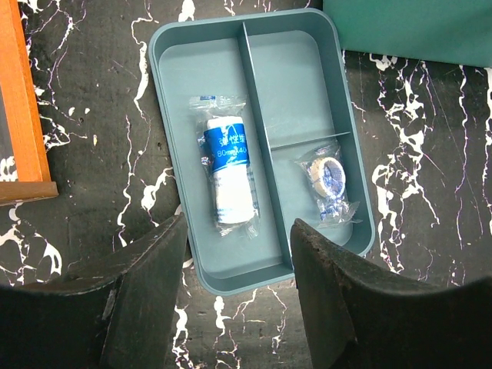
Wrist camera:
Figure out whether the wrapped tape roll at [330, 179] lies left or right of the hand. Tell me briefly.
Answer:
Right, that's it.
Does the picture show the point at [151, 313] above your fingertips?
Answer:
No.
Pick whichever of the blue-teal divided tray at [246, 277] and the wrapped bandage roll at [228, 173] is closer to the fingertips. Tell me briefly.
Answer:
The wrapped bandage roll is closer.
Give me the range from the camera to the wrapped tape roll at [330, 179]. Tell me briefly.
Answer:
It's about 26.2 cm away.
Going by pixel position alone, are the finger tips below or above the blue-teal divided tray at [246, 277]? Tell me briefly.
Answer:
The finger tips appear above the blue-teal divided tray at [246, 277] in the camera image.
